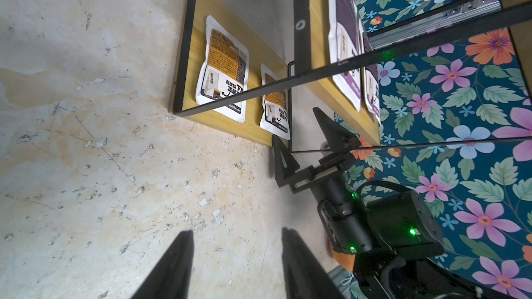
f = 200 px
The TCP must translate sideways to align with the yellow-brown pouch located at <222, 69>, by 1.1 inches left.
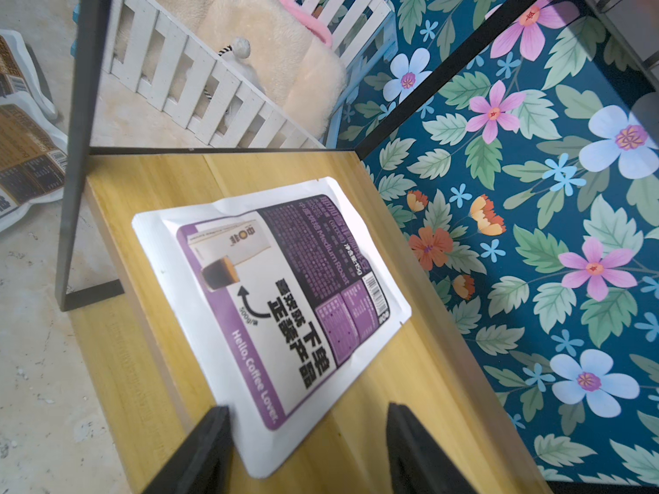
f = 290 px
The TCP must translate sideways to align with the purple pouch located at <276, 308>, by 0.4 inches left.
